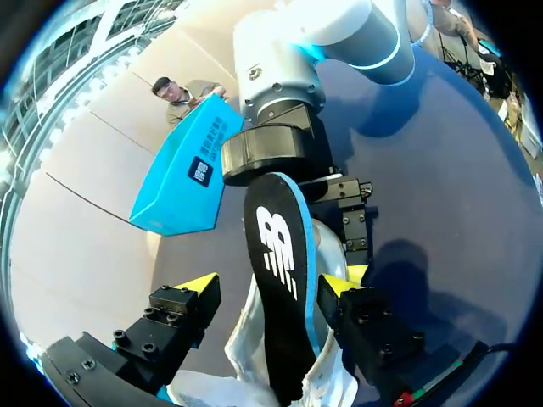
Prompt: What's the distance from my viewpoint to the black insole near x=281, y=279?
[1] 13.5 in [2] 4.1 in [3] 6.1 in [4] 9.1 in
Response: [2]

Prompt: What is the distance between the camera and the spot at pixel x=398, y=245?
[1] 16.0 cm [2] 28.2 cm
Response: [1]

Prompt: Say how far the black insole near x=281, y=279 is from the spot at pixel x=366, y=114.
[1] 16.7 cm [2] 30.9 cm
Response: [2]

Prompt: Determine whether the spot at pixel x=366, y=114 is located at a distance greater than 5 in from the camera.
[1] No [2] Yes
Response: [2]

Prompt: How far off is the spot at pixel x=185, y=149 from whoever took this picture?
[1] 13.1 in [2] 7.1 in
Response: [1]

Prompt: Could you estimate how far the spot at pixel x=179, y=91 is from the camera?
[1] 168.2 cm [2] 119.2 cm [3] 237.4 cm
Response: [2]

